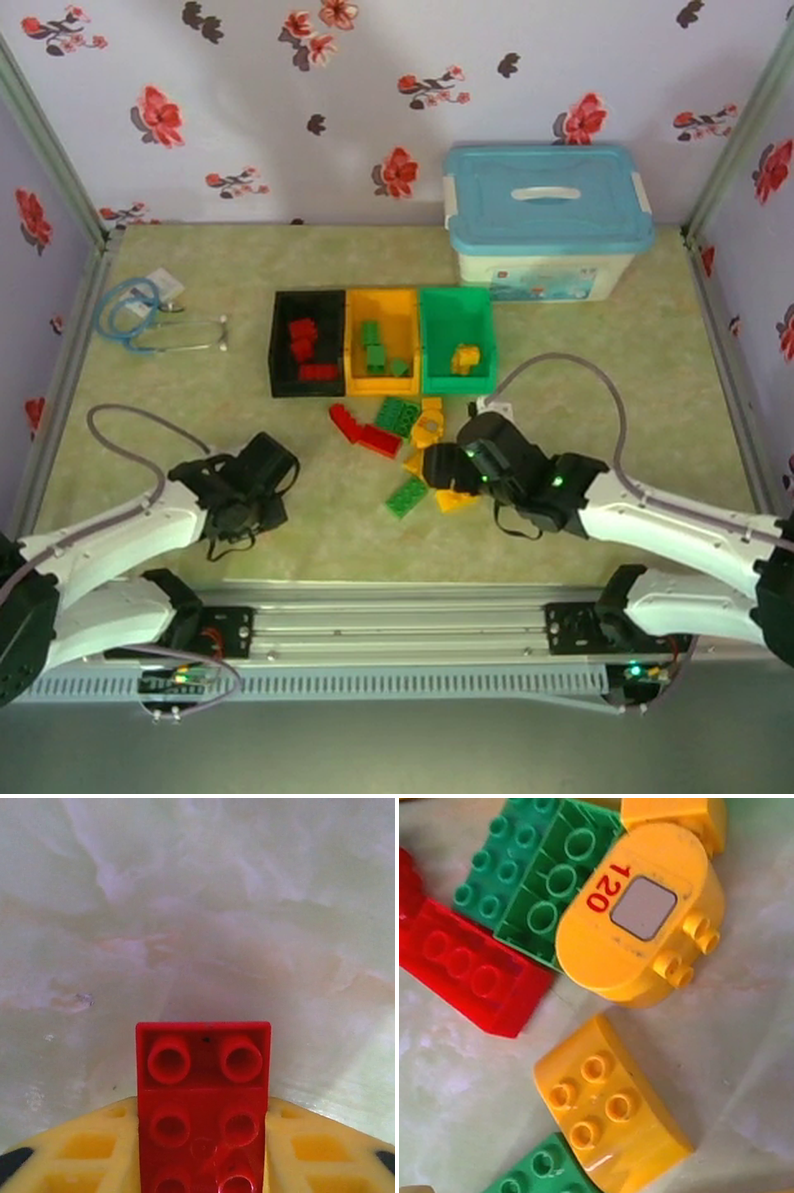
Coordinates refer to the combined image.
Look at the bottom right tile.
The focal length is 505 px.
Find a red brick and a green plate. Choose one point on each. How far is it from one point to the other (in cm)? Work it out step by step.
Red brick: at (433, 938), depth ≈ 21.3 cm
Green plate: at (542, 867), depth ≈ 20.4 cm
Gap across the image ≈ 5.6 cm
Depth gap = 21.3 − 20.4 = 0.9 cm
Straight-line distance = √(gap across the image² + depth gap²) = √(5.6² + 0.9²) = 5.7 cm
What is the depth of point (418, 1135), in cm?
22.3
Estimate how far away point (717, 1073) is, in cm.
18.0
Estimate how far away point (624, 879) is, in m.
0.17
